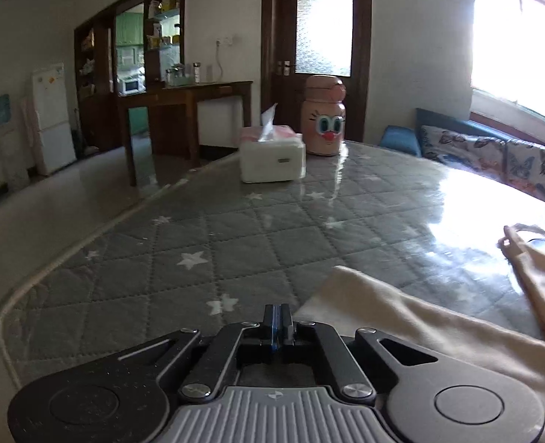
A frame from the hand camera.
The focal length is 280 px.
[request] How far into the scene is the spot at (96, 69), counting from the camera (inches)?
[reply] Around 110.6 in
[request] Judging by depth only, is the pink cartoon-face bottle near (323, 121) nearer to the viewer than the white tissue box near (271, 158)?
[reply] No
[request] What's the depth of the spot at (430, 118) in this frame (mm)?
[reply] Around 1531 mm
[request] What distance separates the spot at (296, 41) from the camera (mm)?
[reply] Around 2029 mm
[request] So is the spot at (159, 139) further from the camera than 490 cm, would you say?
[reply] No
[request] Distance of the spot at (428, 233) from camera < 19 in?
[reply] Yes
